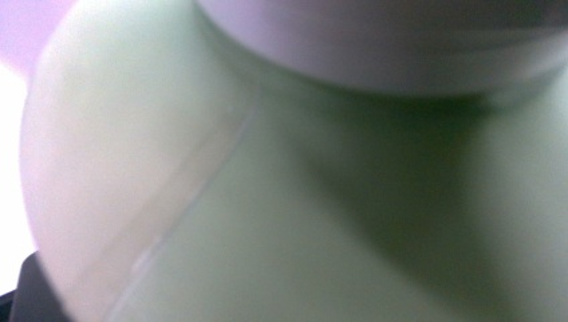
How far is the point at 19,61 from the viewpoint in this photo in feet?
0.981

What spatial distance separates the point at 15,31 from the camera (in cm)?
31.8

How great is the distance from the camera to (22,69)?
0.963 feet

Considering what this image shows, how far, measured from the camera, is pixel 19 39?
314 millimetres
